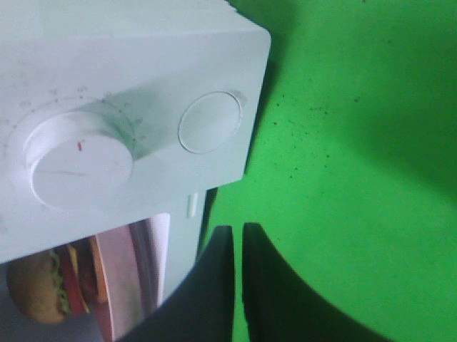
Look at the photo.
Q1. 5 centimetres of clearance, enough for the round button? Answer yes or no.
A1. Yes

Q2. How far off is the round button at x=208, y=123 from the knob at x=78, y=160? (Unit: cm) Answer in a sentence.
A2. The actual distance between the knob and the round button is close to 6.2 centimetres.

